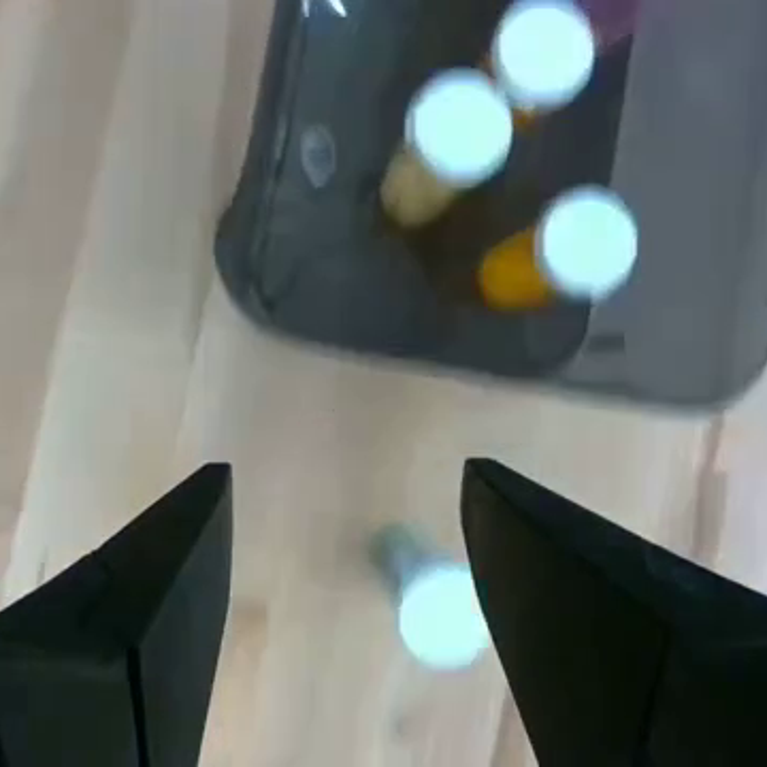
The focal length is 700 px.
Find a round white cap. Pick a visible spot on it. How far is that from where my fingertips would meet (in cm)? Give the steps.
Where the fingertips would meet: pixel (365, 497), depth ≈ 10.9 cm
Round white cap: pixel (586, 237), depth ≈ 18.3 cm
Ahead = object depth − fingertip depth = 18.3 − 10.9 = 7.4 cm
Right of the fingertips ≈ 6.6 cm
Down from the fingertips ≈ -5.6 cm
Straight-line distance = √(ahead² + right² + down²) = √(7.4² + 6.6² + (-5.6)²) = 11.4 cm
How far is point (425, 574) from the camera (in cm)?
18.2
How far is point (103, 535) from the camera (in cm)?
23.5
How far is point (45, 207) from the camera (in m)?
0.239
